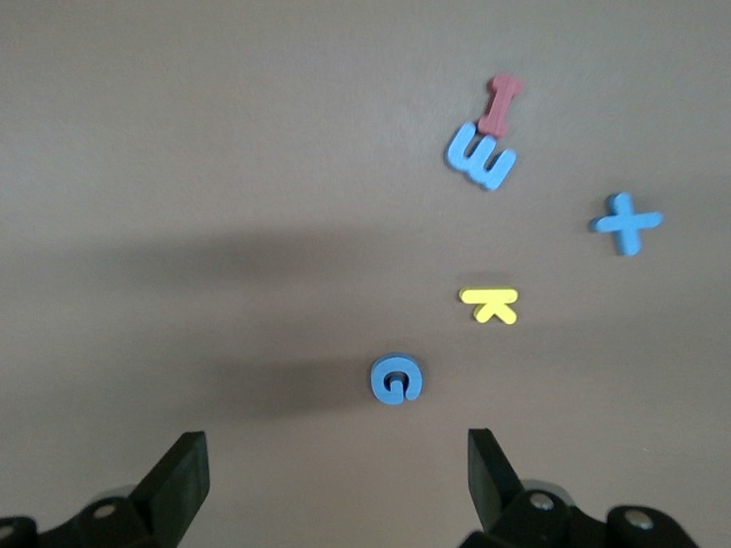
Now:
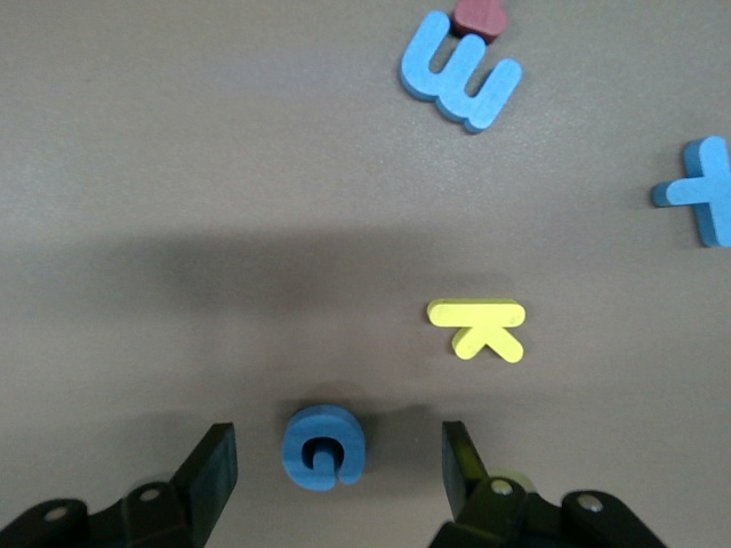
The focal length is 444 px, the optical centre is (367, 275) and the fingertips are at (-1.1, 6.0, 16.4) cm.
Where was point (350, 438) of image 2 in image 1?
[413, 371]
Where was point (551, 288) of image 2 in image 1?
[532, 280]
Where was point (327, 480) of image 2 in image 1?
[399, 397]
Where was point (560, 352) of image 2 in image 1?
[538, 317]
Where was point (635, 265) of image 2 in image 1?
[580, 266]
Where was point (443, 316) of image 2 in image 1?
[469, 297]
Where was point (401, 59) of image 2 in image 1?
[447, 149]
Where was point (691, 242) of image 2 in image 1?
[611, 252]
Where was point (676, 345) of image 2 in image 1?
[605, 312]
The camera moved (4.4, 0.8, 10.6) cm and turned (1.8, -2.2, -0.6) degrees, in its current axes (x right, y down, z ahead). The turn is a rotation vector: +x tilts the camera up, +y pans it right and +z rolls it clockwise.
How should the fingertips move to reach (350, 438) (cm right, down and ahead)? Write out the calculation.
Same point in image 1: (413, 371)
Lens distortion: small
Without the rotation = (413, 371) rotated by (-1.8, 2.2, 0.6) degrees = (430, 387)
Parallax in x = 430 - 350 = 80 px
Pixels from centre = 430 - 367 = 63 px
Depth = (focal length * move right - pixels from centre * move ahead) / parallax = (444 * 4.4 - 63 * 10.6) / 80 = (1953.6 - 667.8) / 80 = 1285.8 / 80 = 16.1 cm
Right of the camera = (x - centre x) * depth / focal length = (350 - 367) * 16.1 / 444 = -0.6 cm
Down from the camera = (y - centre y) * depth / focal length = (438 - 275) * 16.1 / 444 = 5.9 cm
Offset = (right, down, depth) - fingertips = (-0.6, 5.9, 16.1) - (-1.1, 6.0, 16.4) = (0.5, -0.1, -0.3) cm
Would closing now pinch that exact spot? yes
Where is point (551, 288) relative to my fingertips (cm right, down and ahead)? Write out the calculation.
Same point in image 1: (532, 280)
Lens distortion: small
Without the rotation = (532, 280) rotated by (-1.8, 2.2, 0.6) degrees = (552, 296)
Parallax in y = 296 - 288 = 8 px, too small to triangulate
Estimated depth ≈ 16.0 cm
Right of the camera = (x - centre x) * depth / focal length = (551 - 367) * 16.0 / 444 = 6.6 cm
Down from the camera = (y - centre y) * depth / focal length = (288 - 275) * 16.0 / 444 = 0.5 cm
Offset = (right, down, depth) - fingertips = (6.6, 0.5, 16.0) - (-1.1, 6.0, 16.4) = (7.7, -5.5, -0.4) cm
Would closing now pinch that exact spot? no
